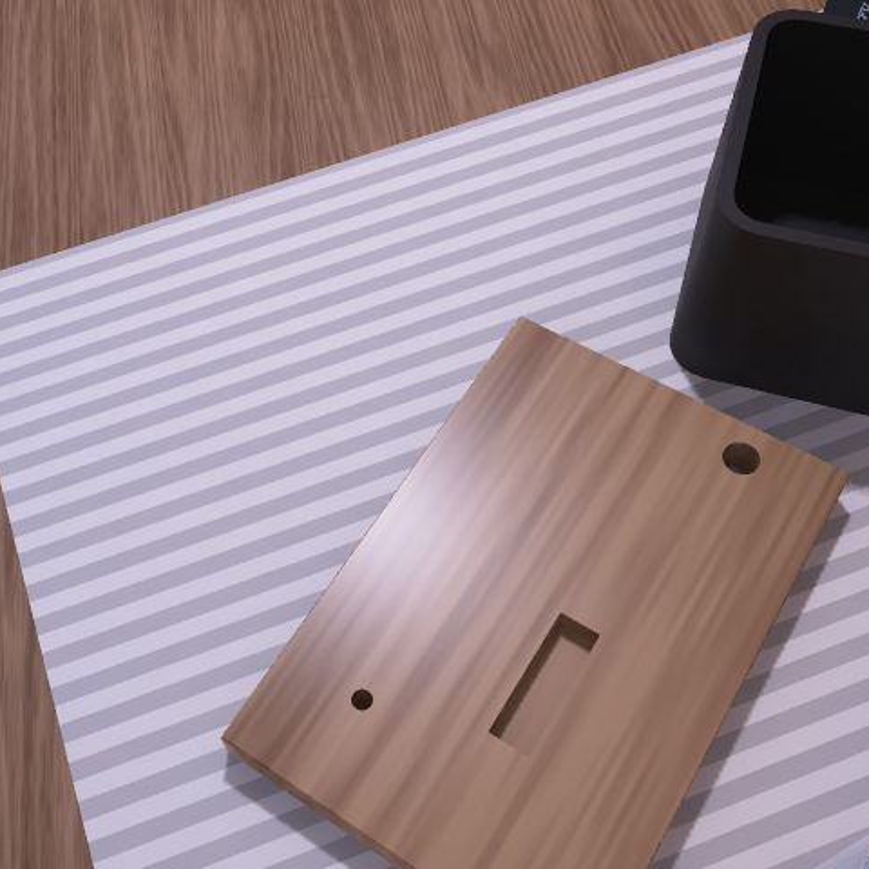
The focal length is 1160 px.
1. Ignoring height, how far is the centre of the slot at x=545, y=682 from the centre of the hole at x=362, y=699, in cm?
5.4 centimeters
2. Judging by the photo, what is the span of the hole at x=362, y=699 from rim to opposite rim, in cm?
0.6 centimeters
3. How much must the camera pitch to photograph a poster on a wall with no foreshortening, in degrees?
60°
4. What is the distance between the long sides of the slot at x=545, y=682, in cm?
1.3 centimeters
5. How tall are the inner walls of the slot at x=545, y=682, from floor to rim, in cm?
0.9 centimeters
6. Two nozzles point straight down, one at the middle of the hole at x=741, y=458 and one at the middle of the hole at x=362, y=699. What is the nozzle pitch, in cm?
14.5 centimeters
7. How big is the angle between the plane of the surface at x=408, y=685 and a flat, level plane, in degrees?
0°
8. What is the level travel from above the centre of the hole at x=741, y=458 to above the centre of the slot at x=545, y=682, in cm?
10.0 centimeters
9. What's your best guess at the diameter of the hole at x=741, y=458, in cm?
1.2 centimeters
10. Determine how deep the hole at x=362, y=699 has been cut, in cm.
1.0 centimeters
